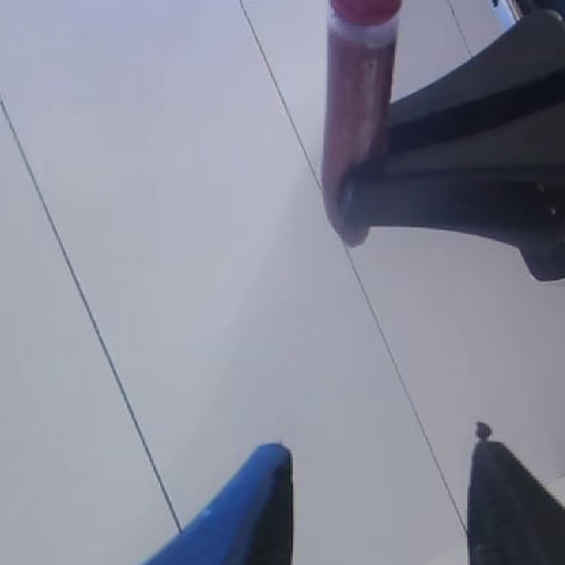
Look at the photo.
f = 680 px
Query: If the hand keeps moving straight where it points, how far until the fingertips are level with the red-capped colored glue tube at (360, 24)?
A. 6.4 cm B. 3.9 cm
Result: B
